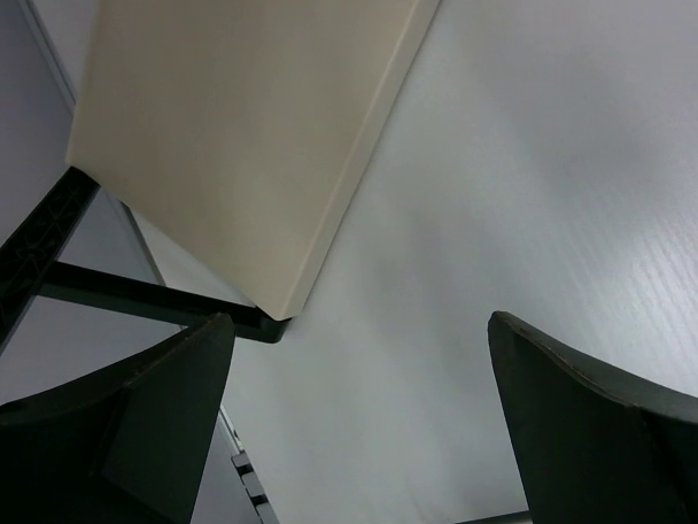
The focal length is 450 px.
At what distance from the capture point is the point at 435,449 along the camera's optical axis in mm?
284

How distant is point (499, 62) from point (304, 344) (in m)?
0.215

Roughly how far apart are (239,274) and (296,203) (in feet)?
0.219

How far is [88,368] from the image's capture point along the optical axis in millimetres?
386

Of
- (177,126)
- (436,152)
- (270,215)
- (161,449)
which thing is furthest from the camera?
(177,126)

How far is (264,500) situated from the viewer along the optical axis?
39.5cm

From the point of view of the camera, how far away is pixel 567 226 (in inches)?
8.95

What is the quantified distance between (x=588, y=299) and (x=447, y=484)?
14.9cm

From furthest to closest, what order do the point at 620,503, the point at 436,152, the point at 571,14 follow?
the point at 436,152, the point at 571,14, the point at 620,503

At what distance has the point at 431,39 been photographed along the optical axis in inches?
9.60

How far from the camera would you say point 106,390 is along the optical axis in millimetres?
84

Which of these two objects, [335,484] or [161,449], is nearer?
[161,449]

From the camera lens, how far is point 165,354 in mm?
105

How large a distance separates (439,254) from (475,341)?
55 millimetres

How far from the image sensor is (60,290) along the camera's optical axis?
0.852 feet

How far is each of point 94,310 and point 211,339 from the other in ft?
1.126

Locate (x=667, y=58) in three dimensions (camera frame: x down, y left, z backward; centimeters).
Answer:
(-9.1, -14.2, -19.7)

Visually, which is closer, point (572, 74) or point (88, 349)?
point (572, 74)

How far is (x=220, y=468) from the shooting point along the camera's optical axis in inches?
16.32

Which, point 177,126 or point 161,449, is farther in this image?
point 177,126

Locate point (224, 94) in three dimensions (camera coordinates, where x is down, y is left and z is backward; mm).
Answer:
(-107, 80, -288)

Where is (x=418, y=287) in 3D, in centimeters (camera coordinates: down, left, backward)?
(1.6, -4.2, -27.2)
